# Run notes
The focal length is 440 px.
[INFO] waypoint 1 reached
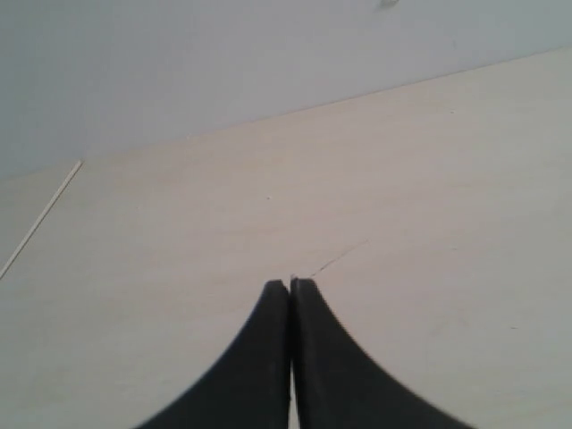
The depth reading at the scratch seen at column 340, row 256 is 40.1 cm.
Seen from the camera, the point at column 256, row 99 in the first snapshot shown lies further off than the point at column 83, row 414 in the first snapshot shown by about 33.5 cm.
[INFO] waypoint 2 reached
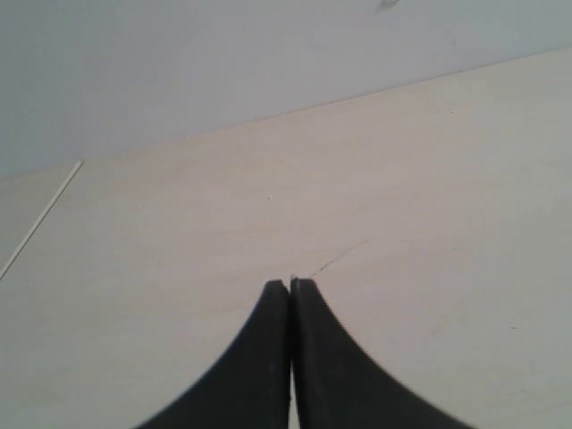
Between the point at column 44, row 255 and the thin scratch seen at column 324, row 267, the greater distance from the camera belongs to the point at column 44, row 255.
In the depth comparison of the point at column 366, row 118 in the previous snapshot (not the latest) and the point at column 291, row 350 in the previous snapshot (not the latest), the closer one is the point at column 291, row 350 in the previous snapshot (not the latest).
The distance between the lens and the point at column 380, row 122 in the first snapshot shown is 59.1 cm.
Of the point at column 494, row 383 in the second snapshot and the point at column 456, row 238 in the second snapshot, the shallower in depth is the point at column 494, row 383 in the second snapshot.
